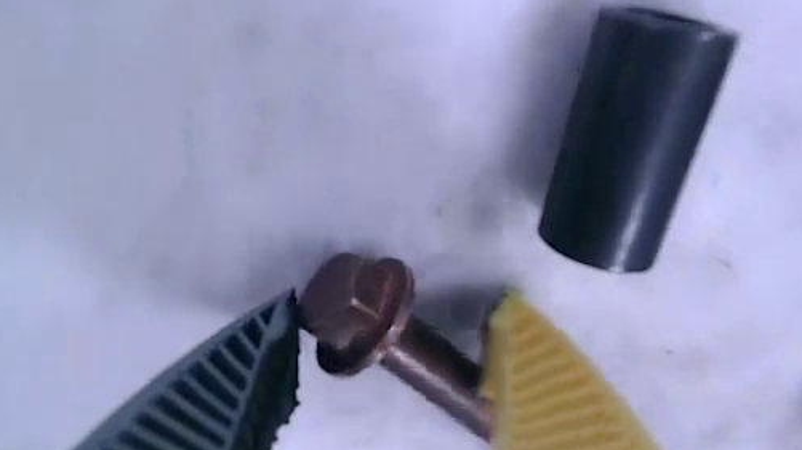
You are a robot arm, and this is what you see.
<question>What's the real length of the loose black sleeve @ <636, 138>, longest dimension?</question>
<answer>37 mm end to end.</answer>
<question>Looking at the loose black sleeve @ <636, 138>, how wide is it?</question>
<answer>About 18 mm, judging by the image.</answer>
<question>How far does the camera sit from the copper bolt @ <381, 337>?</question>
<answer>Somewhere near 110 mm.</answer>
